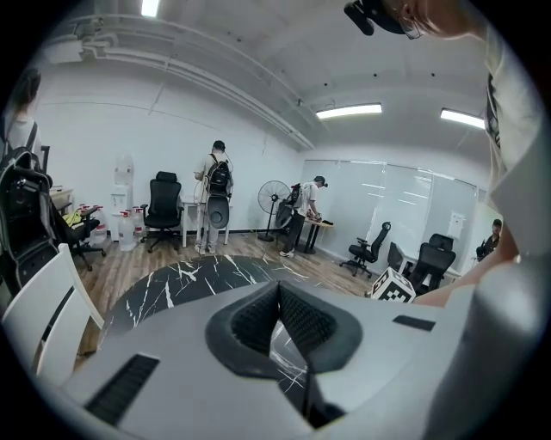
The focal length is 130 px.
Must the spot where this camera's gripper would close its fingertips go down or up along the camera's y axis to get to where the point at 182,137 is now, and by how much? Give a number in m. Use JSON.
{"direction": "up", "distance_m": 1.475}

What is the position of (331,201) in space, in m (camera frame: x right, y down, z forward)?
(1.394, -0.459, 3.081)

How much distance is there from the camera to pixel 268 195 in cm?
301.7

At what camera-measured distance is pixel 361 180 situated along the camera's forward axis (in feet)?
8.487

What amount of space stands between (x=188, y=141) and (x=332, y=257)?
375.0cm

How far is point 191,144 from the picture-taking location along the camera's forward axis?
1871 mm

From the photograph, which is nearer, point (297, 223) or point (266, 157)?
point (297, 223)

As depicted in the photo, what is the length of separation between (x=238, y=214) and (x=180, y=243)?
138.8 centimetres

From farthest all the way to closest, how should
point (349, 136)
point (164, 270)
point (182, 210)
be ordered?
point (349, 136)
point (182, 210)
point (164, 270)

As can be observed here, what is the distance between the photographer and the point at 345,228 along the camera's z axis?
2.837 metres

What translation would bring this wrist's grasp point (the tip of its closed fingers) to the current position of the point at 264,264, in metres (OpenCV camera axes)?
(-0.062, 0.178, 0.542)

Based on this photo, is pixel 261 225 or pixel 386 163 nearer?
pixel 386 163

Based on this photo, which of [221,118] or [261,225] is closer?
[221,118]

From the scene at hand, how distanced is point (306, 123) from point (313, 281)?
4.091m

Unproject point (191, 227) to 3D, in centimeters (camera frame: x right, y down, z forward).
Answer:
(-164.2, 14.7, 230.5)

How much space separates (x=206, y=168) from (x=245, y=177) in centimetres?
127.4

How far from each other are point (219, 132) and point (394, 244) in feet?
12.349

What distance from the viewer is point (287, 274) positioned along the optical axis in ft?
1.971

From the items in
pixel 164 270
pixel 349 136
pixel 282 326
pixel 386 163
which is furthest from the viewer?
pixel 349 136

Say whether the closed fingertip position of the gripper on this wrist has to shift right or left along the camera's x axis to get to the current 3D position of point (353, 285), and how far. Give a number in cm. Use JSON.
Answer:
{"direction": "right", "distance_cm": 124.8}

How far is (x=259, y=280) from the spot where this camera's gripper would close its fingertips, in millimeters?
462

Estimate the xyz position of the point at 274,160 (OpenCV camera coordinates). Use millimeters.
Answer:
(-23, -1555, 3206)

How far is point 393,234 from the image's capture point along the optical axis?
213.5 centimetres

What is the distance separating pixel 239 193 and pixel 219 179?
1.251 meters

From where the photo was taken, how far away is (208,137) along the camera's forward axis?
2.024 metres

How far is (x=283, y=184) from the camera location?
3.010 meters

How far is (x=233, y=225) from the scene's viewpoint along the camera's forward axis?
2943 millimetres
